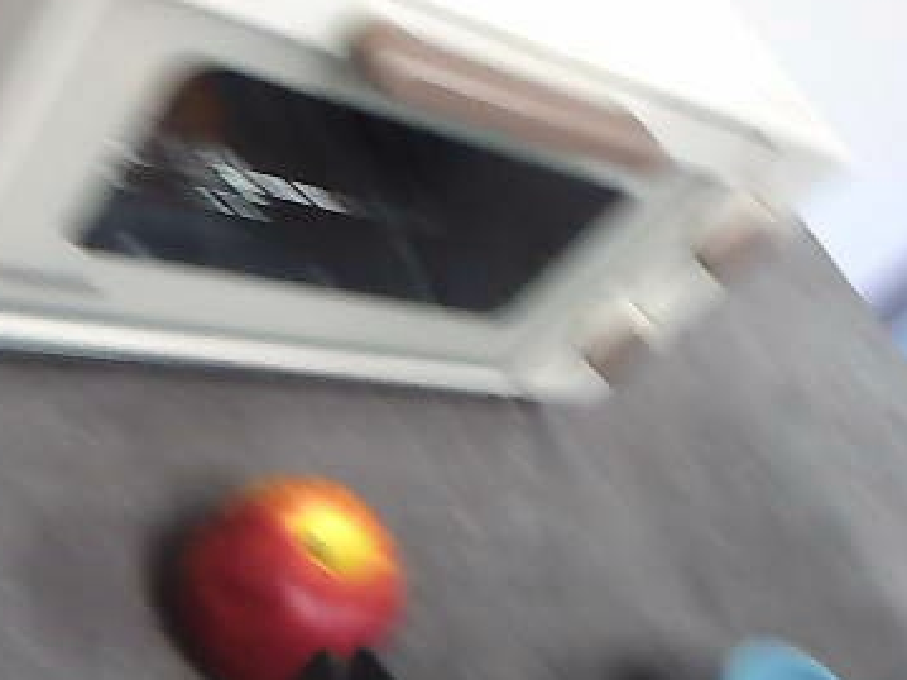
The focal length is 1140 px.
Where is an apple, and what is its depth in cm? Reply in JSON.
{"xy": [289, 575], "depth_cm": 37.0}
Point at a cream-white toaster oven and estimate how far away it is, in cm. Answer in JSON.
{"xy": [329, 87], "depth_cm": 36.5}
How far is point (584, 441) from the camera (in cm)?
64.7
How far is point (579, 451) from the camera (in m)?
0.638
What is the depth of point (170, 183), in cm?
38.0
